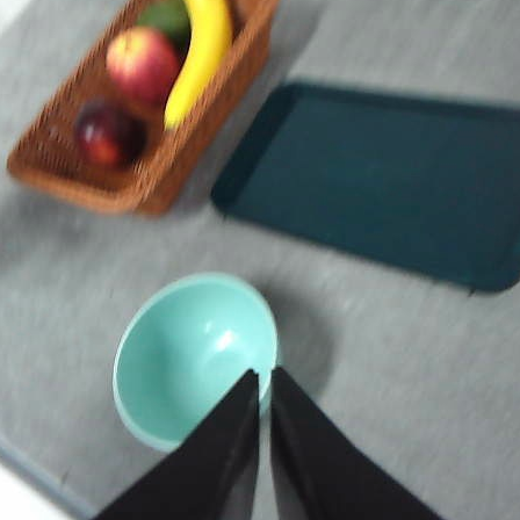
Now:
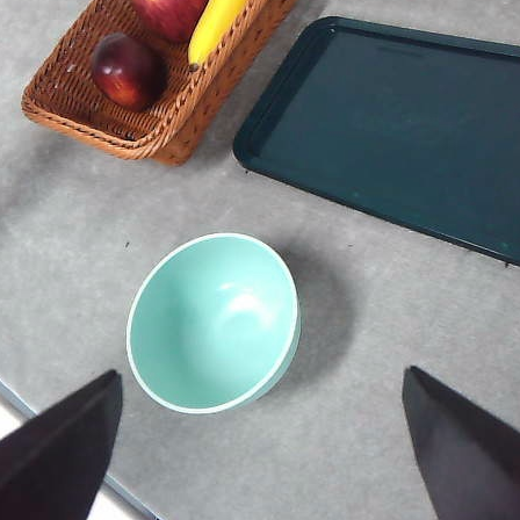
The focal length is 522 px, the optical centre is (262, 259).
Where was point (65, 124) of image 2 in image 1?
[48, 184]
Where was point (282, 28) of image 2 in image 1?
[253, 90]
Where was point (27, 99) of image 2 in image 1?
[11, 162]
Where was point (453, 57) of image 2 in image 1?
[408, 110]
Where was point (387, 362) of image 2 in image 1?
[366, 391]
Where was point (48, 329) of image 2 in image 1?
[32, 380]
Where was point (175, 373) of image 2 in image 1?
[162, 413]
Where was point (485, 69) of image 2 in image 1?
[438, 119]
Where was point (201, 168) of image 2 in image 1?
[180, 218]
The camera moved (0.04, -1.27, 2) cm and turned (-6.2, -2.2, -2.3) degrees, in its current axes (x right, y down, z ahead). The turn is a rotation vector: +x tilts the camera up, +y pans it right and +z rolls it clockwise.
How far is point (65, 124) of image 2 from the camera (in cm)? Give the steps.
Match in image 1: (48, 184)
Lens distortion: small
With the camera's turn undone = (48, 184) rotated by (6.2, 2.2, 2.3) degrees = (71, 119)
Parallax in x = 71 − 65 = 6 px, too small to triangulate
Depth ≈ 46.0 cm
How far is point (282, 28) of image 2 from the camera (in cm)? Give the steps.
Match in image 1: (253, 90)
Lens distortion: small
With the camera's turn undone = (253, 90) rotated by (6.2, 2.2, 2.3) degrees = (281, 25)
Parallax in y = 25 − 28 = -3 px, too small to triangulate
Depth ≈ 50.1 cm
